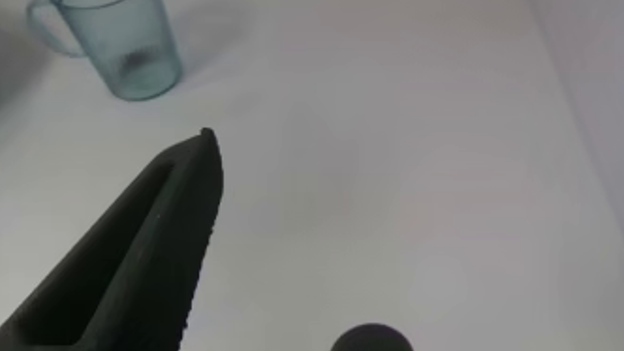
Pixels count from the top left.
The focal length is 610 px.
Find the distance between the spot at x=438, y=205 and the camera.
47.3 centimetres
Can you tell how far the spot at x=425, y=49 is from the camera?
58.6 centimetres
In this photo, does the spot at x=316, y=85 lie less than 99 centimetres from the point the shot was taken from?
Yes
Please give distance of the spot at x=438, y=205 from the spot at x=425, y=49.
18.4 centimetres
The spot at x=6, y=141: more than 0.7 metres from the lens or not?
No
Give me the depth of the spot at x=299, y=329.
42.6 centimetres
